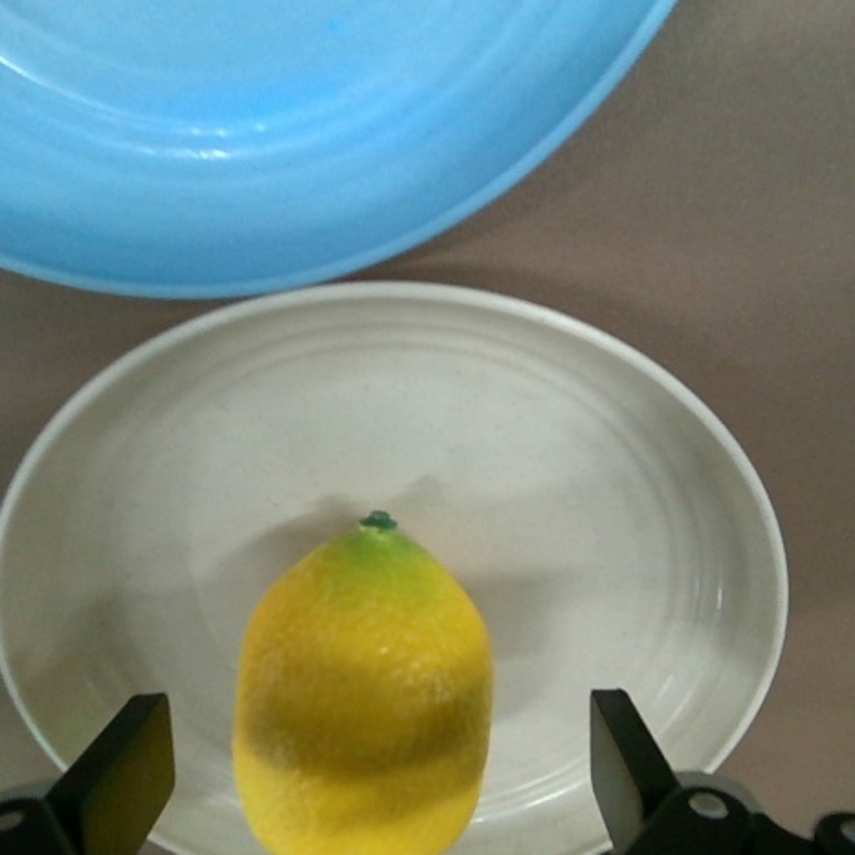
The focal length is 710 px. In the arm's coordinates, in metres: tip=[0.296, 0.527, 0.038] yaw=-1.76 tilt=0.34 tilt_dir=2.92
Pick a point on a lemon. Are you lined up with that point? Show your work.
Lemon: pixel (367, 707)
Where the gripper would land: (383, 701)
Offset right in the image: about -0.003 m
Offset up in the image: about 0.014 m
Image right, in the arm's axes = (cos(yaw), sin(yaw)) = (cos(-1.76), sin(-1.76)) = (-0.188, -0.982)
Image up, in the arm's axes = (-sin(yaw), cos(yaw)) = (0.982, -0.188)
Move = offset right * image right + offset up * image up = -0.003 * (-0.188, -0.982) + 0.014 * (0.982, -0.188) = (0.014, 0.000) m
Target = tip + move = (0.296, 0.527) + (0.014, 0.000) = (0.310, 0.527) m
Distance to move = sqrt(0.014^2 + 0.000^2) = 0.014 m
Lined up (within 0.02 m)? 0.014 < 0.02, so yes
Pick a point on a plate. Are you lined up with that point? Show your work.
Plate: pixel (591, 459)
Where the gripper would land: (383, 701)
Offset right in the image: about 0.049 m
Offset up in the image: about 0.049 m
Image right, in the arm's axes = (cos(yaw), sin(yaw)) = (cos(-1.76), sin(-1.76)) = (-0.188, -0.982)
Image up, in the arm's axes = (-sin(yaw), cos(yaw)) = (0.982, -0.188)
Move = offset right * image right + offset up * image up = 0.049 * (-0.188, -0.982) + 0.049 * (0.982, -0.188) = (0.039, -0.057) m
Target = tip + move = (0.296, 0.527) + (0.039, -0.057) = (0.335, 0.470) m
Distance to move = sqrt(0.039^2 + (-0.057)^2) = 0.069 m
Lined up (within 0.02 m)? 0.069 >= 0.02, so no
